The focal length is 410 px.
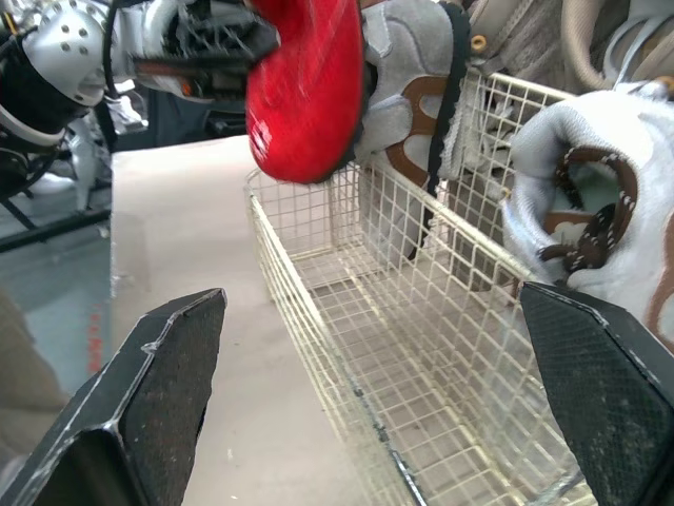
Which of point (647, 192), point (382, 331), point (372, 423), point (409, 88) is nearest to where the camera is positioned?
point (647, 192)

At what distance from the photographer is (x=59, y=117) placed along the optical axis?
32.0 centimetres

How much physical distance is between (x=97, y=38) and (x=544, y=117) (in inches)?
11.69

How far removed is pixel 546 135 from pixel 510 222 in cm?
3.2

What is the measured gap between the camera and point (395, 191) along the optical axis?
0.25 meters

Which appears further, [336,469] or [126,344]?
[336,469]

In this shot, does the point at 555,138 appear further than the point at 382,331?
No

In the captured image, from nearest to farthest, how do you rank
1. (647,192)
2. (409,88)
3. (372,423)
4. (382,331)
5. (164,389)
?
1. (164,389)
2. (647,192)
3. (372,423)
4. (409,88)
5. (382,331)

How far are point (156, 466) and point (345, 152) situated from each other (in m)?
0.14

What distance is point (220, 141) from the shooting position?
0.65m

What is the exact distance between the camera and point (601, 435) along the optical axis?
70mm

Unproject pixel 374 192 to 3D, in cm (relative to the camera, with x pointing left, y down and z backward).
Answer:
(-2.6, -4.2, -27.1)

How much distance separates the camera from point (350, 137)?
170 millimetres

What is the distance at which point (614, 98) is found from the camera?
132 mm

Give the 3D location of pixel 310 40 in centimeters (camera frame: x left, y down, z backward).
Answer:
(1.0, -8.4, -16.0)

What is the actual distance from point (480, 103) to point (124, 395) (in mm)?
236

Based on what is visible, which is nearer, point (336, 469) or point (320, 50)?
point (320, 50)

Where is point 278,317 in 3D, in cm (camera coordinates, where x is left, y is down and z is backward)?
(4.4, 4.7, -32.4)

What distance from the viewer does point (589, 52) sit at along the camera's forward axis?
0.18 m

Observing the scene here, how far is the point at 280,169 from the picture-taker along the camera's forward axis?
18.2cm

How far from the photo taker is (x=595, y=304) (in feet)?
0.25

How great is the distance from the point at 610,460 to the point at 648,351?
19mm

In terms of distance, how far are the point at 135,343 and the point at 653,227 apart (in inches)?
4.98
